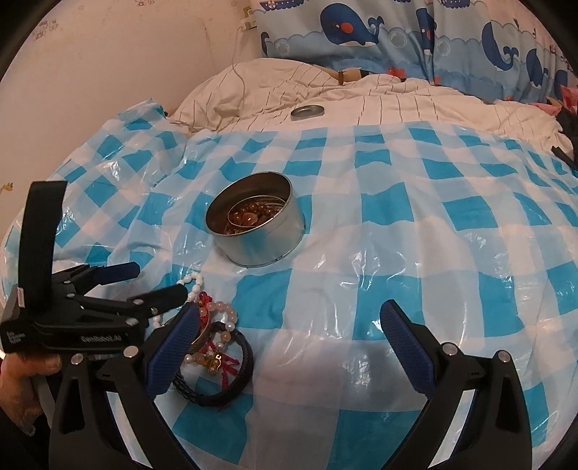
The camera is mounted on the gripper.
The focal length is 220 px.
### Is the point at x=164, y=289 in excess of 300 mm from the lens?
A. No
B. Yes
A

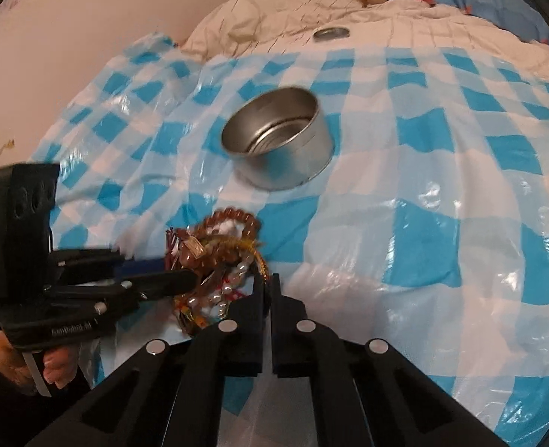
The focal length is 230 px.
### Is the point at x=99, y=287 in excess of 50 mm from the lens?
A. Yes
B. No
A

